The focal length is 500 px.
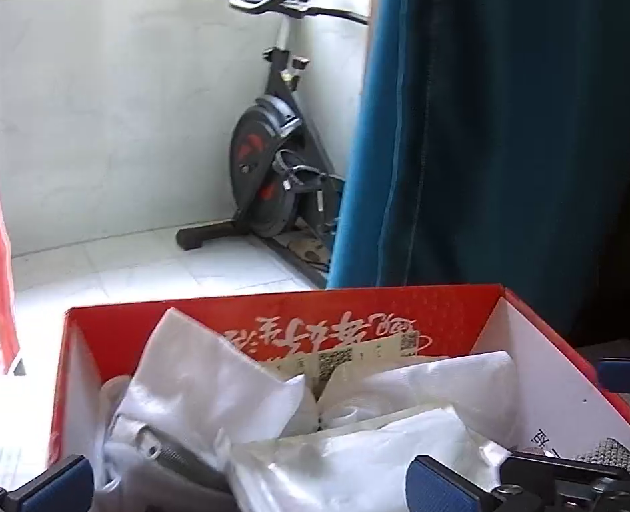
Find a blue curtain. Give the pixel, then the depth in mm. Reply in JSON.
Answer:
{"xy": [489, 92], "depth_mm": 398}

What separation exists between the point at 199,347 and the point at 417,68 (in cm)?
27.8

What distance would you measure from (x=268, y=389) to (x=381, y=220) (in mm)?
262

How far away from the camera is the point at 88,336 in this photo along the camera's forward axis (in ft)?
0.863

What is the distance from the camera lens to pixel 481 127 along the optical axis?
1.354 feet

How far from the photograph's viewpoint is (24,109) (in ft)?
4.902

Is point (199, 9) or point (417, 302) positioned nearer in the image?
point (417, 302)

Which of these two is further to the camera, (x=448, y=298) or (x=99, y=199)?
(x=99, y=199)

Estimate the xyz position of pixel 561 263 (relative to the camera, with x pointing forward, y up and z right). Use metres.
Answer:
(0.482, 0.001, 0.260)

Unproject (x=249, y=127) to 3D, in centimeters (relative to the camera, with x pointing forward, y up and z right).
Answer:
(173.1, 46.4, -22.1)

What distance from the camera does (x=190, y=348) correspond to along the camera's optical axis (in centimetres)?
24.0

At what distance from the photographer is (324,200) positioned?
143.4 cm

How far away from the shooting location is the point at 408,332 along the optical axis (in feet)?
1.121

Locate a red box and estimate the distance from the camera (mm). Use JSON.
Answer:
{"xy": [390, 309], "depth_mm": 330}

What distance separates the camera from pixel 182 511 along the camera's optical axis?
0.196 metres

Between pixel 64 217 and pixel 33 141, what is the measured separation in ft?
1.069

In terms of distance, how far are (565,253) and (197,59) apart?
1.655 meters

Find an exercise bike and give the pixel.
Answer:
(276, 159)

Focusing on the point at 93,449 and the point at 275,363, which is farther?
the point at 275,363

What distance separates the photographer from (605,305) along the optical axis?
67.5 centimetres
